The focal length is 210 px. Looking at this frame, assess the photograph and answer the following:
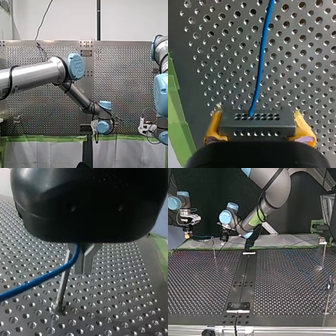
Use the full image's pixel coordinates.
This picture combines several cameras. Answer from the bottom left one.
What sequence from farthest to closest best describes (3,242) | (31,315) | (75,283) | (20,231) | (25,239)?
(20,231)
(25,239)
(3,242)
(75,283)
(31,315)

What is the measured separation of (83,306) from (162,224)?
1.914 feet

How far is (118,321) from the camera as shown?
0.831 ft

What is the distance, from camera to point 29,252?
0.358m

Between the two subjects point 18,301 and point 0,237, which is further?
point 0,237

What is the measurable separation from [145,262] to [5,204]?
399 mm

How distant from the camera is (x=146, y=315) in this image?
280 mm

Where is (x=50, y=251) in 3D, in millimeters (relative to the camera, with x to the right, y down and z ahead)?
(-60, -1, 382)

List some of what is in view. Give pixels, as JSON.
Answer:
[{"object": "black housing", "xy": [91, 202]}]

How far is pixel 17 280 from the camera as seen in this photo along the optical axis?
277 mm

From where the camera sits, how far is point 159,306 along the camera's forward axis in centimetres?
30.5

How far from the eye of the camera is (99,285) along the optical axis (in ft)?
1.046

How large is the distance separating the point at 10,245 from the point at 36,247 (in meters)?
0.044

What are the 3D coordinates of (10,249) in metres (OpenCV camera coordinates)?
(-0.123, -0.004, 0.351)

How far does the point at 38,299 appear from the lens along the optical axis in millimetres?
253

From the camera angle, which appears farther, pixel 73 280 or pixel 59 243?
pixel 59 243

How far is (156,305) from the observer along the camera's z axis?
0.304 meters
